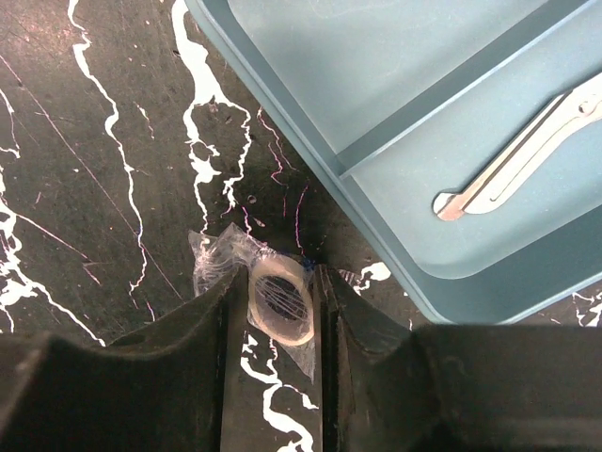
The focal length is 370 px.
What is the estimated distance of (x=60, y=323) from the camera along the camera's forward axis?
0.172m

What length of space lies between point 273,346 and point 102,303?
7.9 centimetres

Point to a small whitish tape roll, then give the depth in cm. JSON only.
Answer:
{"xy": [280, 299], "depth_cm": 15.1}

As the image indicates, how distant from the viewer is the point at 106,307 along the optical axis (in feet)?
0.547

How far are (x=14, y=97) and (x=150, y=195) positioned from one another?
56 mm

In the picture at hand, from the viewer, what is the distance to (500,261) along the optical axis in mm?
145

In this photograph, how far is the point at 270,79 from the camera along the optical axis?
0.107 meters

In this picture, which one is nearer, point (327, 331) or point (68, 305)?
point (327, 331)

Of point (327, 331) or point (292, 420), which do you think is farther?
point (292, 420)

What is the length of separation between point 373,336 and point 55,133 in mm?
133

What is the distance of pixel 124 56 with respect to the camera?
12.2 cm

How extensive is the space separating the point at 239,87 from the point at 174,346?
0.091 meters

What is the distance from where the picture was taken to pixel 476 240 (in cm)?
14.3

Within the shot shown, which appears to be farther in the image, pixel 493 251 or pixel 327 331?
pixel 493 251

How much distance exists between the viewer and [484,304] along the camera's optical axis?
13.5 cm

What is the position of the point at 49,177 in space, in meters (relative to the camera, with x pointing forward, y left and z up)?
(0.141, 0.097, 0.020)

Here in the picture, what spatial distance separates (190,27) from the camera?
0.118m

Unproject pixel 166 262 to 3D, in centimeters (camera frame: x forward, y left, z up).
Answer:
(15.5, 5.7, -1.4)
